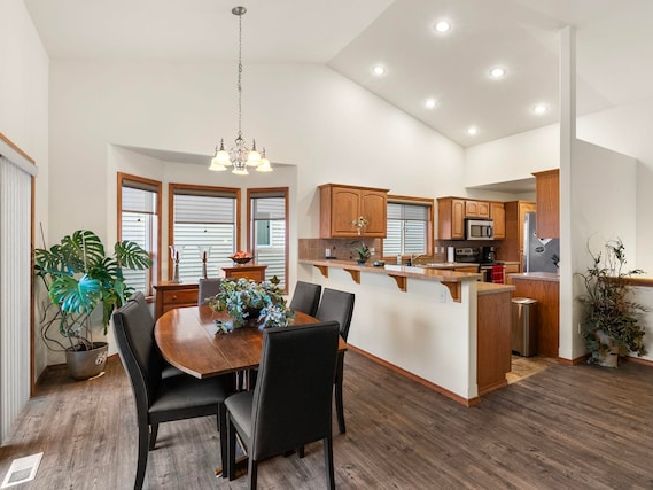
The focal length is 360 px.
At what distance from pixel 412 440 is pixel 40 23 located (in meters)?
4.51

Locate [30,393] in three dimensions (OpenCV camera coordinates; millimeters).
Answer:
(-2552, 1278, 3185)

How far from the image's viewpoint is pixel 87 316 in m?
3.52

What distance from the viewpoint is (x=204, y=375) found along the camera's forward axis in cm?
174

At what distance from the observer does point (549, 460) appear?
7.27 ft

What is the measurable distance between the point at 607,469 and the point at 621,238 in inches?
139

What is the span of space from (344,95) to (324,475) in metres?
5.01

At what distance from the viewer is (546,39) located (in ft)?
13.5

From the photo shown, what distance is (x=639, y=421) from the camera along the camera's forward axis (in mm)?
2669

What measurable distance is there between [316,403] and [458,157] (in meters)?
6.33

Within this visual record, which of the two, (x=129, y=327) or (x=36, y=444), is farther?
(x=36, y=444)

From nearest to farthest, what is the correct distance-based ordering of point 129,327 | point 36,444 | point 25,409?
point 129,327, point 36,444, point 25,409

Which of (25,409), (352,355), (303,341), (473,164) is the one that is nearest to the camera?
(303,341)

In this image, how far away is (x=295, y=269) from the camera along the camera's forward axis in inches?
204

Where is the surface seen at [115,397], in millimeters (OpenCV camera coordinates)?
(-1824, 1320, 3180)

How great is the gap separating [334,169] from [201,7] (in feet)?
8.86

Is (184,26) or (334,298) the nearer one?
(334,298)

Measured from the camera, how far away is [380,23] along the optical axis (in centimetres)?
426

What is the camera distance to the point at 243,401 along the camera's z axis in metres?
2.02

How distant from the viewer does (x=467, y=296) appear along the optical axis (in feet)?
9.60

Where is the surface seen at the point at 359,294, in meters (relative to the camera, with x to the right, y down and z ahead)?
(0.40, 0.59, 4.37)

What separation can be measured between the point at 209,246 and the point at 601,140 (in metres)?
5.71

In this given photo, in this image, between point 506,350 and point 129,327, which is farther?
point 506,350
